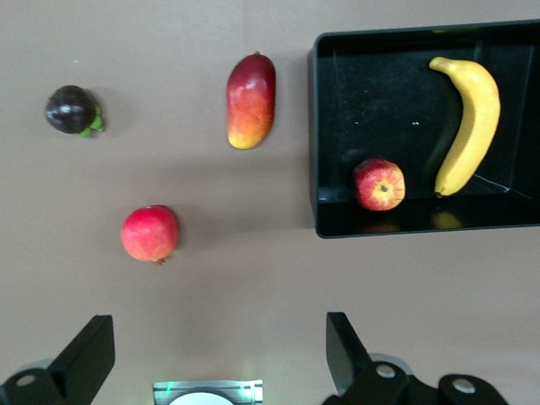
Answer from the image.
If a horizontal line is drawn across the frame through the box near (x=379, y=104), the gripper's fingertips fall below it.
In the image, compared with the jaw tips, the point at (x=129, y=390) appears lower.
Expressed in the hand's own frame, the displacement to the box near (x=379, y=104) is 19.6 centimeters right, 14.4 centimeters up and 34.8 centimeters forward.
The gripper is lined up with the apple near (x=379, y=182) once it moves 18.6 centimeters right and 4.0 centimeters up.
